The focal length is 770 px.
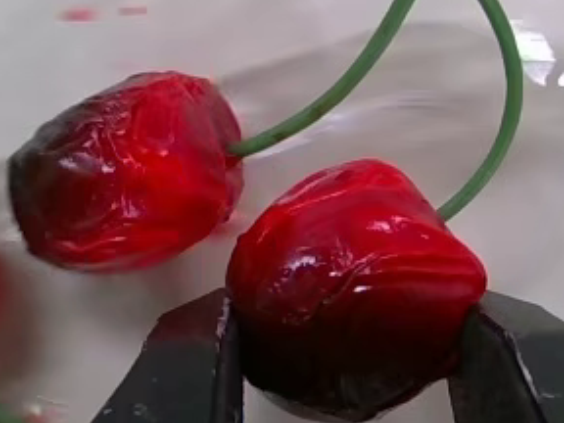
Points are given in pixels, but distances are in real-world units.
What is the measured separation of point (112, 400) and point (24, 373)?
0.141 feet

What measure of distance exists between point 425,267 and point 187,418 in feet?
0.106

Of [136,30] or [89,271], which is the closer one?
[89,271]

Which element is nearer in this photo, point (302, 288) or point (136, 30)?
point (302, 288)

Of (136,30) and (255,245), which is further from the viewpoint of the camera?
(136,30)

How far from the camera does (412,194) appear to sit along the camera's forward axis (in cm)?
9.4

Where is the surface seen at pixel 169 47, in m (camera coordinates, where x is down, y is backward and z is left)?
(-0.025, -0.117, 0.017)

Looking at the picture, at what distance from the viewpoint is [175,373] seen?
2.93 inches

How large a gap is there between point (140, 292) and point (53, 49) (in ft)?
0.132

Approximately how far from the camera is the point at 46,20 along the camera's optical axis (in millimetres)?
120

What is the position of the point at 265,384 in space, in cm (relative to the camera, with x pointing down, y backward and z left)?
(2.0, -8.9, 0.2)

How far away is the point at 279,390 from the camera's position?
8.9 cm

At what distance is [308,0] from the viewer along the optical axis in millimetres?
116

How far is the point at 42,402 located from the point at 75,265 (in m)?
0.024

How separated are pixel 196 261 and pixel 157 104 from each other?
2.5 cm

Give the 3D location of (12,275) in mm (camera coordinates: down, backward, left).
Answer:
(9, -111, 39)

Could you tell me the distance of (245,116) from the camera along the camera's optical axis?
11.3 cm

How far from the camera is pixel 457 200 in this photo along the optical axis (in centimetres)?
10.6

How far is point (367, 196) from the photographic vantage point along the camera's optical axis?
0.296 ft

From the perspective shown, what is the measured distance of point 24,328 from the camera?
10.9cm
